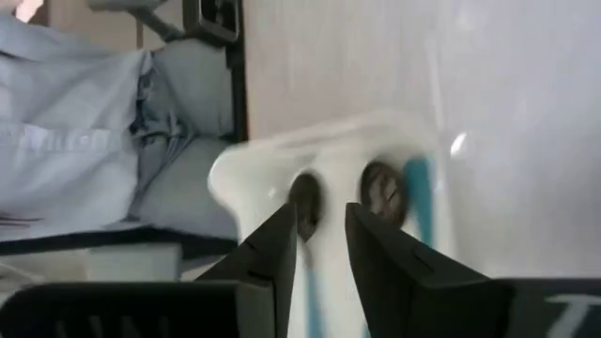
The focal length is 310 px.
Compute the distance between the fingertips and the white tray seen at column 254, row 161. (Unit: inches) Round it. 4 inches
